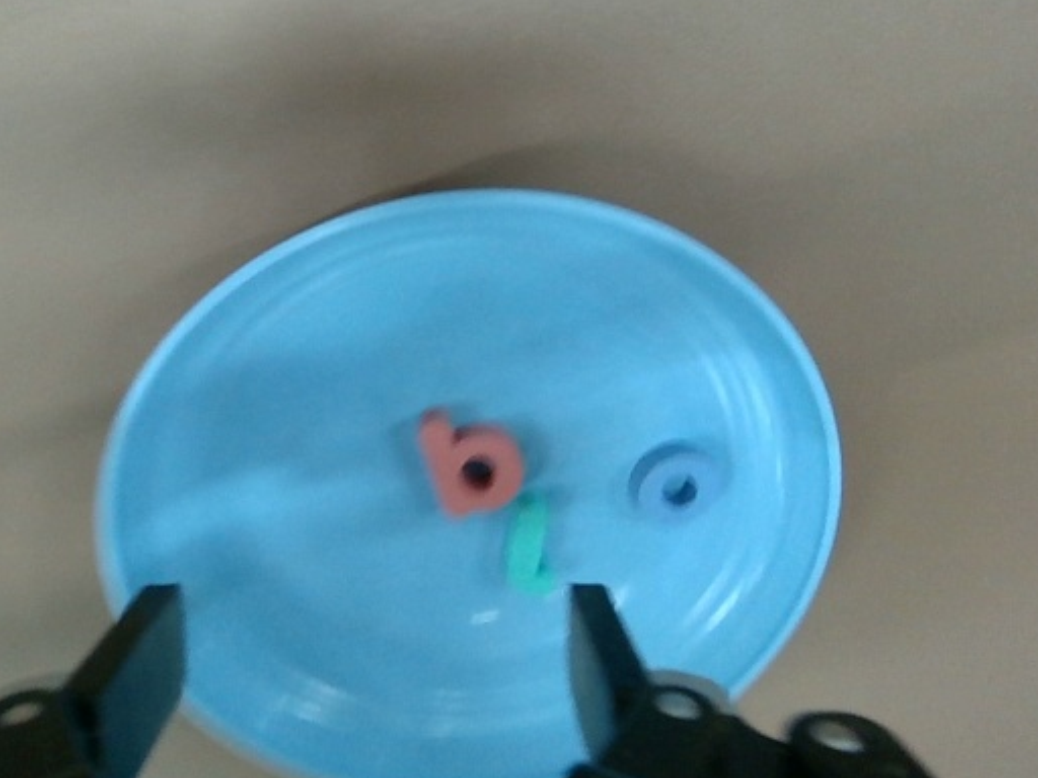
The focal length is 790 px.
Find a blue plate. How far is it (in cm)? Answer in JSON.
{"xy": [372, 651], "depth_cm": 24.3}
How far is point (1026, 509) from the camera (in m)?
0.249
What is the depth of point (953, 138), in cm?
20.3
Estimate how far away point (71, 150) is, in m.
0.191
